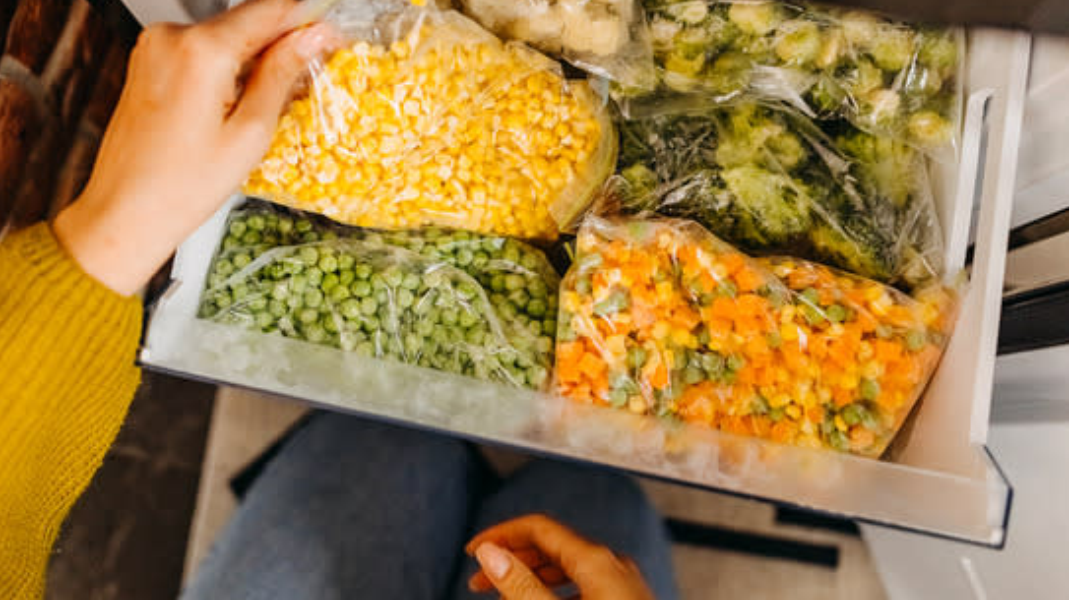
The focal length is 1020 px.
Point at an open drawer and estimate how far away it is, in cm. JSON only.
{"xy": [644, 445], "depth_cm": 47.5}
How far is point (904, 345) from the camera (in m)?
0.485
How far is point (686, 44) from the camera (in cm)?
49.7
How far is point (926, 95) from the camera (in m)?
0.500
